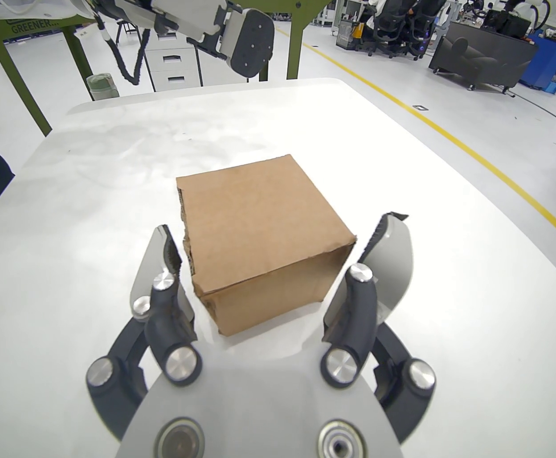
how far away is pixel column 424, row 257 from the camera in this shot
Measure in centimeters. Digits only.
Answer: 19.5
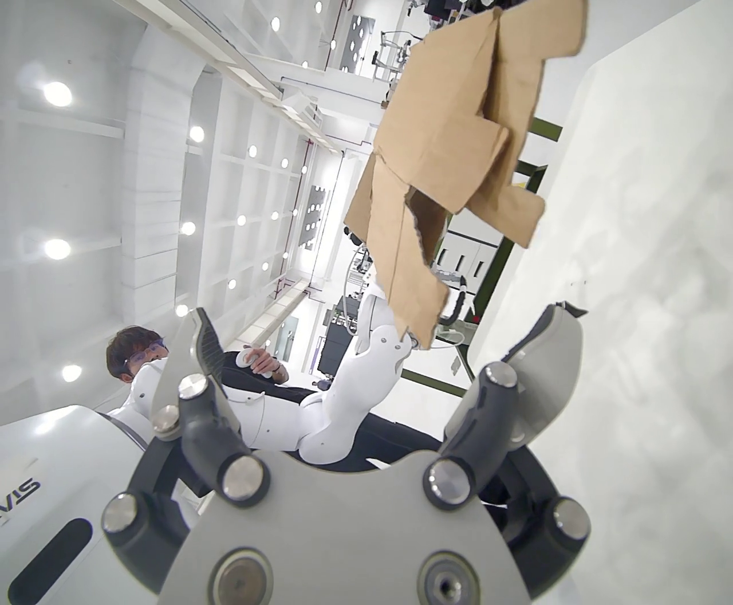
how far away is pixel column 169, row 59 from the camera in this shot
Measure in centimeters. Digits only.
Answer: 409.6
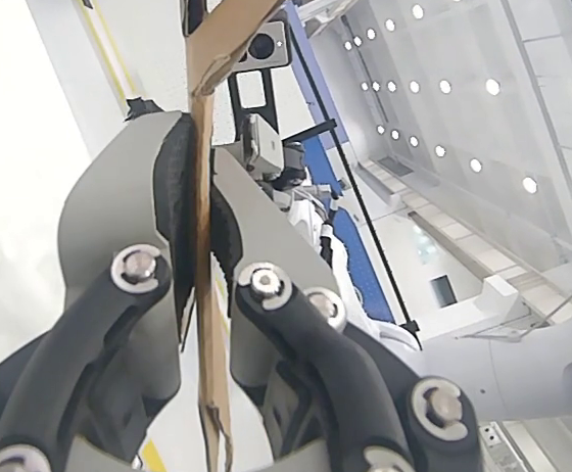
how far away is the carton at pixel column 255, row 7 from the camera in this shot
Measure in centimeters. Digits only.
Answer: 10.9
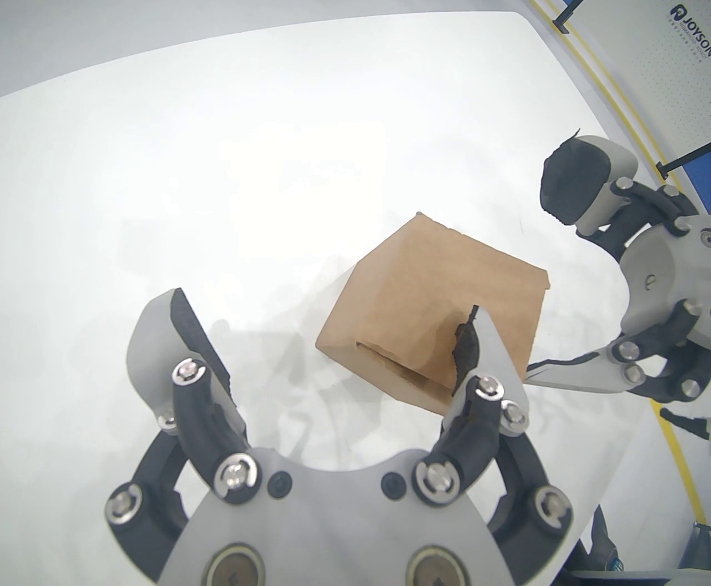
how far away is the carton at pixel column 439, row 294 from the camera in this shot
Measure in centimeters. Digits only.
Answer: 13.1
